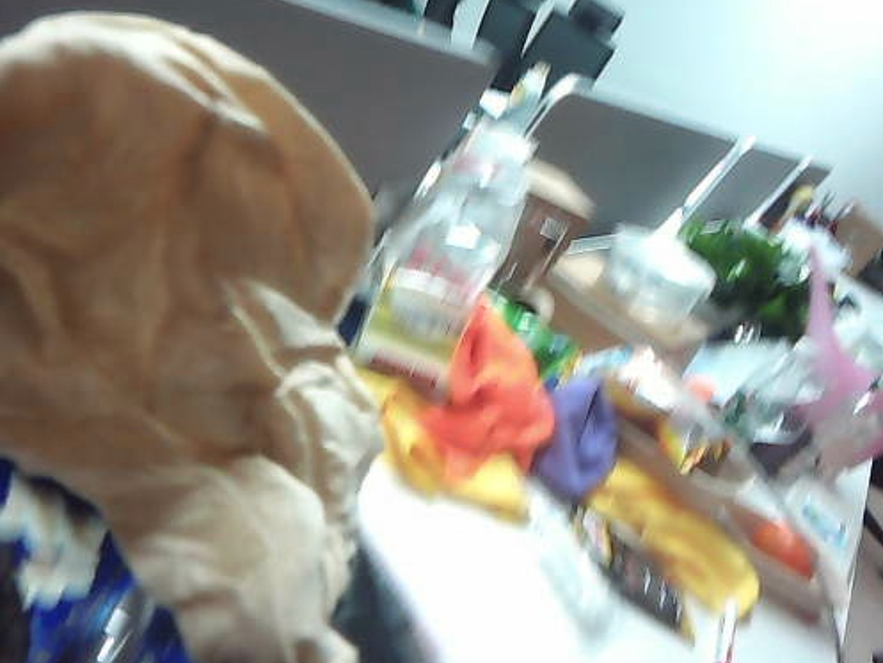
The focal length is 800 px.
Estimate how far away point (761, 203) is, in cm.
316.9
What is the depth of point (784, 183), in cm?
322.7
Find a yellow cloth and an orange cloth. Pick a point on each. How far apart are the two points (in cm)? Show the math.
Yellow cloth: pixel (494, 487), depth ≈ 79.9 cm
Orange cloth: pixel (498, 409), depth ≈ 82.1 cm
Gap in the image plane ≈ 7.3 cm
Depth gap = 82.1 - 79.9 = 2.2 cm
Distance = √(gap in the image plane² + depth gap²) = √(7.3² + 2.2²) = 7.6 cm
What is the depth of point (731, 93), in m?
4.14
